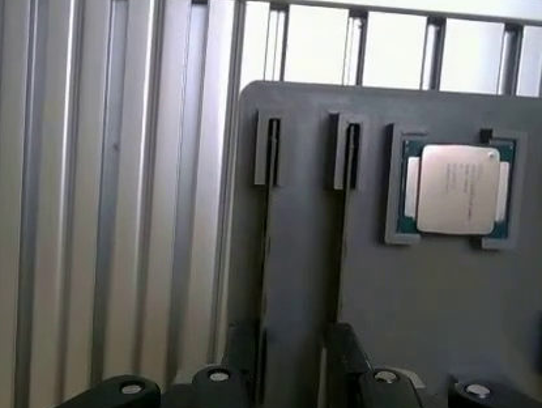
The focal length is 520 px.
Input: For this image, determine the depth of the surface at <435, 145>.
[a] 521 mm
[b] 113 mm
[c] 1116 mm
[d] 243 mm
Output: d
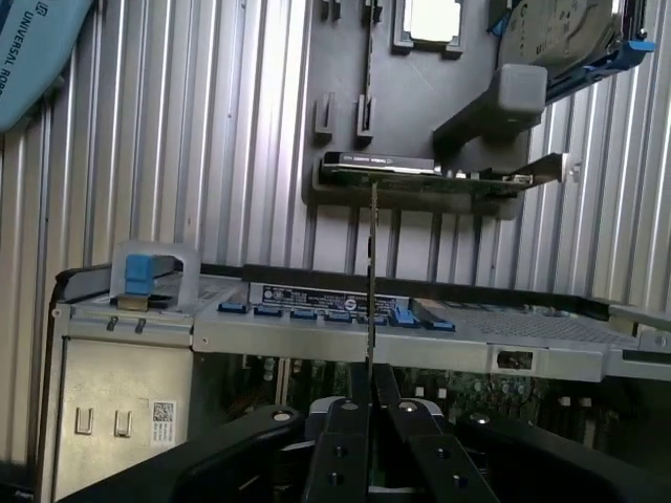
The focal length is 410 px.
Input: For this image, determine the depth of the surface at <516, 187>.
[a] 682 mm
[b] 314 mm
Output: b
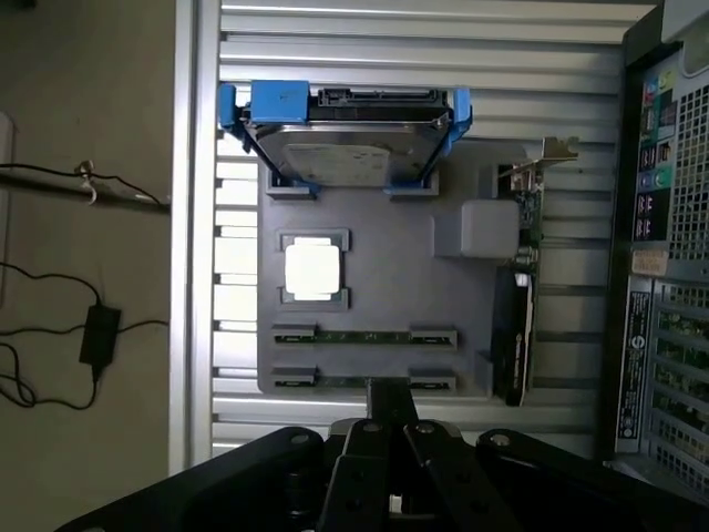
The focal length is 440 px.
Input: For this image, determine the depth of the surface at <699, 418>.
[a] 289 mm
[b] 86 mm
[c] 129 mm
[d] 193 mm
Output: a
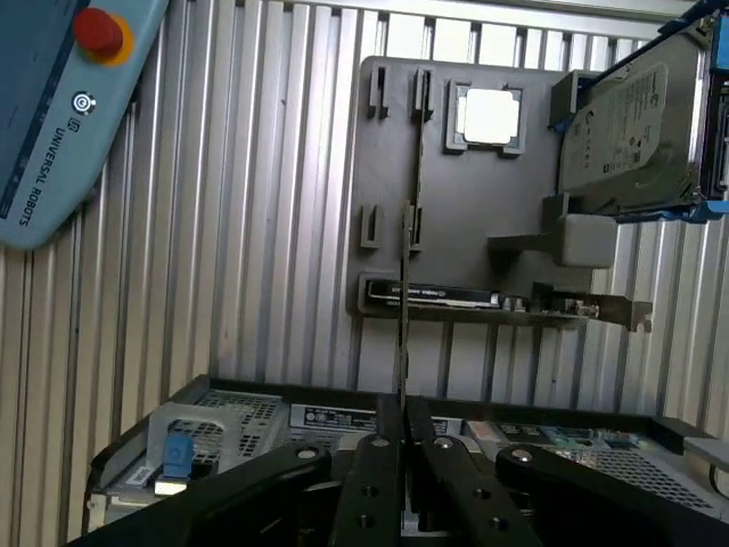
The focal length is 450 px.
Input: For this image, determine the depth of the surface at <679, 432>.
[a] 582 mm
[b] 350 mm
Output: b
